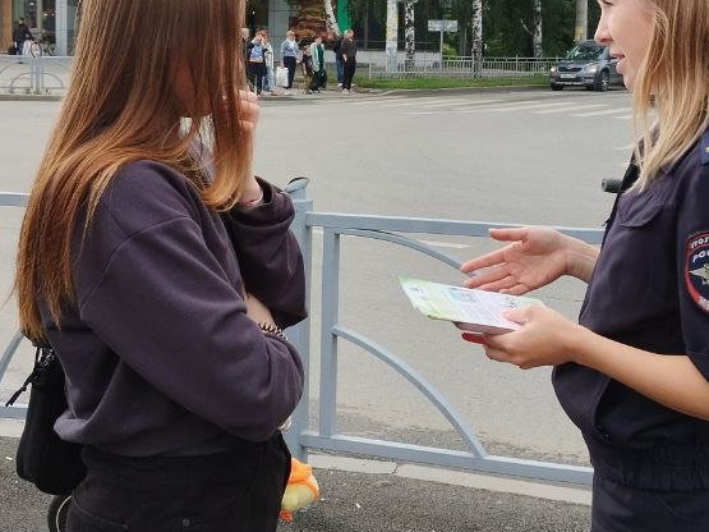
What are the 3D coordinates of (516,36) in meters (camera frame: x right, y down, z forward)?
(6.01, -8.49, 46.95)

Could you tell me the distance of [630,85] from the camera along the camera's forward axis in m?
2.03

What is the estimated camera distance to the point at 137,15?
6.55 ft

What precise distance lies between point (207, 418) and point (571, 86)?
37.2 m

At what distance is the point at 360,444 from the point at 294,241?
8.55ft

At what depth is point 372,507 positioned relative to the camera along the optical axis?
15.2 ft

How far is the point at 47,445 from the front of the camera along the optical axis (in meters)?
2.27

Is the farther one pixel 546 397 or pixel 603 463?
pixel 546 397

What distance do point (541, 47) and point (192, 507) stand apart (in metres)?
45.3

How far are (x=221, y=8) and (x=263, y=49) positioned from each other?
2718 centimetres

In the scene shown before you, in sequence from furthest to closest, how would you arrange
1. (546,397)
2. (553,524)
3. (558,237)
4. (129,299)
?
1. (546,397)
2. (553,524)
3. (558,237)
4. (129,299)

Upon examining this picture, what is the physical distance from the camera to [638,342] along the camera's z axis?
1.96m

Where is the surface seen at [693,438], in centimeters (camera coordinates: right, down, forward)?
(51, 26, 193)

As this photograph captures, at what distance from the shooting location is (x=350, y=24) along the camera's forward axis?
43.6m

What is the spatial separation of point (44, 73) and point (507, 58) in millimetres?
19021

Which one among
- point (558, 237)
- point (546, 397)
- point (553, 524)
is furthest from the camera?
point (546, 397)

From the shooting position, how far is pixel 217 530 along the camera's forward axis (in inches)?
82.2

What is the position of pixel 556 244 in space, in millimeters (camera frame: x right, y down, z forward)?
(372, -39, 2352)

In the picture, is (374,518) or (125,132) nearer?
(125,132)

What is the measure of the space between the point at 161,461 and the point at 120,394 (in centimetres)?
12

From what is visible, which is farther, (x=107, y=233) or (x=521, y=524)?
(x=521, y=524)

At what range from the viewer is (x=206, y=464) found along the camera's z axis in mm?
2068

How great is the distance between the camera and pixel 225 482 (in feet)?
6.86
